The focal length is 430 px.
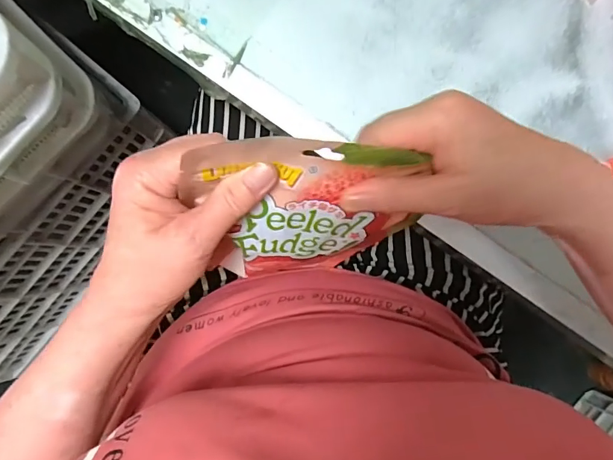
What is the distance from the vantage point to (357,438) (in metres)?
0.193

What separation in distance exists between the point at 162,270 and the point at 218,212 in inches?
1.68

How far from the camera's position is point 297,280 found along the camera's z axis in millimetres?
375

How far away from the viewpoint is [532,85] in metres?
0.382

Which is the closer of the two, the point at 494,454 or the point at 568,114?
the point at 494,454

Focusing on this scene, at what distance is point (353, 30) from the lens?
38.2 centimetres

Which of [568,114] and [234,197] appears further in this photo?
[568,114]

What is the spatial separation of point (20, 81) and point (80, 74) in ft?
0.299

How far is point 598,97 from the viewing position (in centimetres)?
38.3

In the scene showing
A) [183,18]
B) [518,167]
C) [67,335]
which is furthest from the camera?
[183,18]

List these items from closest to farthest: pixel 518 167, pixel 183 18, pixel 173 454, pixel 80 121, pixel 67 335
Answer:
pixel 173 454 < pixel 518 167 < pixel 67 335 < pixel 183 18 < pixel 80 121

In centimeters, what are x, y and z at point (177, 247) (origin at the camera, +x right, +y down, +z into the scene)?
(-6.8, 0.9, 22.6)

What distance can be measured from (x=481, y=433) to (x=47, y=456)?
0.237 m

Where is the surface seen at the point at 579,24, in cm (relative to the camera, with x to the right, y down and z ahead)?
(24.7, -18.5, 38.4)

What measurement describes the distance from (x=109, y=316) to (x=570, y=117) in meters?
0.406

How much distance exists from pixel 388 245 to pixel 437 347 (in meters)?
0.187

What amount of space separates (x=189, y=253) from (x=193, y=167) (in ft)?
0.149

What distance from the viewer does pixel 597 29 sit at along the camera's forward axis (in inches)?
15.10

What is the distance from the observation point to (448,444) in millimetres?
195

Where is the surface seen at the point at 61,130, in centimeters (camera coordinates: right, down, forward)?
(-26.9, -10.9, 46.6)

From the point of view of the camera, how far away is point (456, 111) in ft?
0.725

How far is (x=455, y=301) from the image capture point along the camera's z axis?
0.433m

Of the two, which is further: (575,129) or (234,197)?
(575,129)
